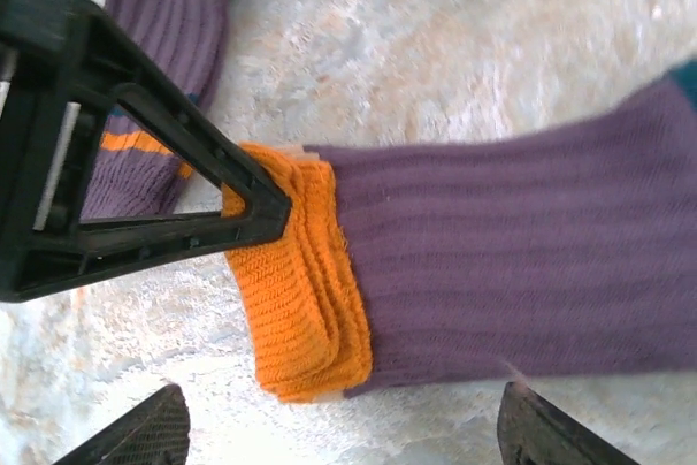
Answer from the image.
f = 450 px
Q1. Determine the axial distance between the fingertips and the teal-toed sock located at column 513, row 279. Use cm. No need to be exact. Digits only.
A1. 5

Q2. How should I move, left or right, to get my gripper in line with the teal-toed sock located at column 513, row 279?
A2. right

